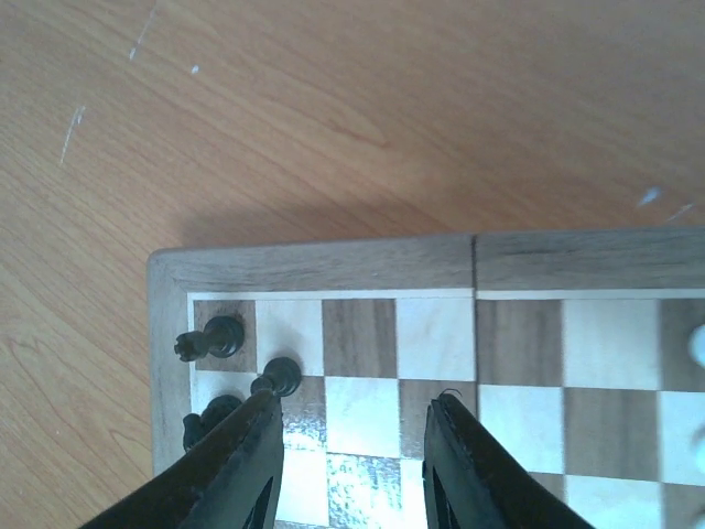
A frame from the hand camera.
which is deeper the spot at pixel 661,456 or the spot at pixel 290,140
The spot at pixel 290,140.
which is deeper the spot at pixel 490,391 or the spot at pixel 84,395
The spot at pixel 84,395.
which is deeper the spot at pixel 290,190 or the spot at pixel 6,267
The spot at pixel 6,267.
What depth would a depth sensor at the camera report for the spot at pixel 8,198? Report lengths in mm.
247 millimeters.
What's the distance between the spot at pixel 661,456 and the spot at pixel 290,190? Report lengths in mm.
175 millimeters.
